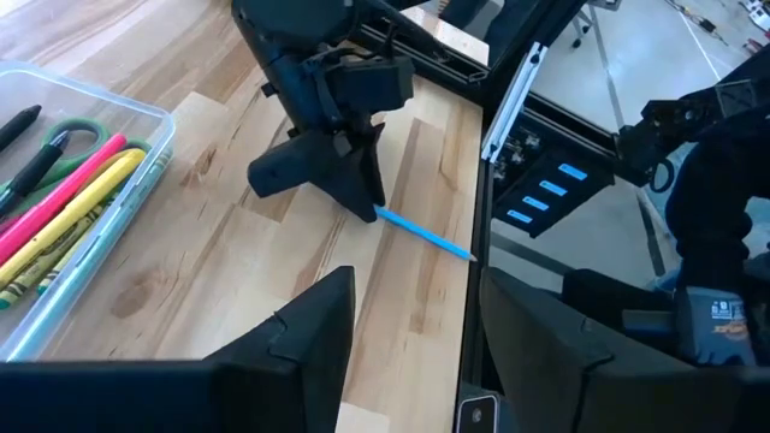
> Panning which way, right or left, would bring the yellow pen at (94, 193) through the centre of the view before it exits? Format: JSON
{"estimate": "left"}
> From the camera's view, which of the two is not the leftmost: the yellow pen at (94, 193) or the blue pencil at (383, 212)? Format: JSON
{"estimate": "the blue pencil"}
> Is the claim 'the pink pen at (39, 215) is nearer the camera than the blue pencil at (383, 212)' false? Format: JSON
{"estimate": "no"}
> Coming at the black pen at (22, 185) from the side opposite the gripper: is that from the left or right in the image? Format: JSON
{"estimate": "left"}
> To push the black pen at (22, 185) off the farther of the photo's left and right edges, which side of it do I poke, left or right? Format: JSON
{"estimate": "left"}
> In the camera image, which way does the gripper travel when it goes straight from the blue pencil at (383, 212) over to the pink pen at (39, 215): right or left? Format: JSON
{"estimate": "left"}
